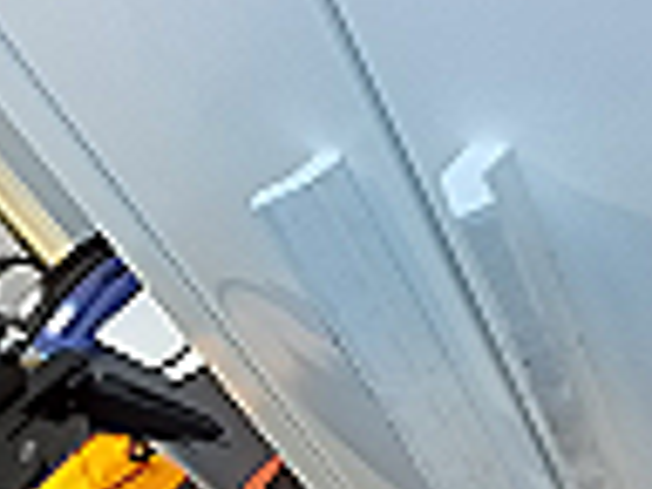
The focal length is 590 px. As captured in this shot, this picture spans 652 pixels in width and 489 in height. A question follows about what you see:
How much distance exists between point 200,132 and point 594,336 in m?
0.19

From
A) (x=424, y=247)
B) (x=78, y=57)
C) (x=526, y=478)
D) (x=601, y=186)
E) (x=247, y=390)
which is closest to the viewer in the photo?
(x=601, y=186)

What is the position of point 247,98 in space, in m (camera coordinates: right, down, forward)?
(-0.029, -0.055, 0.227)

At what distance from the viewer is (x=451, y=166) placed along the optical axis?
155 millimetres

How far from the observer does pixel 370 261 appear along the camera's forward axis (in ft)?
0.70

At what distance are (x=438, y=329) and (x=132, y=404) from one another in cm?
16.5

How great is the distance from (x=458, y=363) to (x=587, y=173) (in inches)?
4.37

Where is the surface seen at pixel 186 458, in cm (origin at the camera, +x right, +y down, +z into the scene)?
(-35.8, 55.4, 154.9)

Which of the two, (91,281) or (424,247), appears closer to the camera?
(424,247)

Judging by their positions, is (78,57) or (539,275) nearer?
(539,275)

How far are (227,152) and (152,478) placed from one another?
5.950 ft

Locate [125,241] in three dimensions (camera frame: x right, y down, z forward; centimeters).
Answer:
(-15.4, -0.2, 47.4)

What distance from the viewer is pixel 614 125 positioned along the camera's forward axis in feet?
0.41

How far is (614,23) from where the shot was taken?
0.11 meters

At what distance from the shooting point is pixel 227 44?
8.43 inches

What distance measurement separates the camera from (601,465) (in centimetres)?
16.9

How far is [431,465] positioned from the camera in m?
0.25

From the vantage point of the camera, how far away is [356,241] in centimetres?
20.9

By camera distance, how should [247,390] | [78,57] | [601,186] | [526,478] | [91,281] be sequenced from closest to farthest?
[601,186] → [526,478] → [78,57] → [247,390] → [91,281]

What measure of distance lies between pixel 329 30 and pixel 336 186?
0.05 metres

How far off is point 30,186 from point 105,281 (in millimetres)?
404

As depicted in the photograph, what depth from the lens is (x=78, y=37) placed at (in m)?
0.30

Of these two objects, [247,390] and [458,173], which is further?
[247,390]
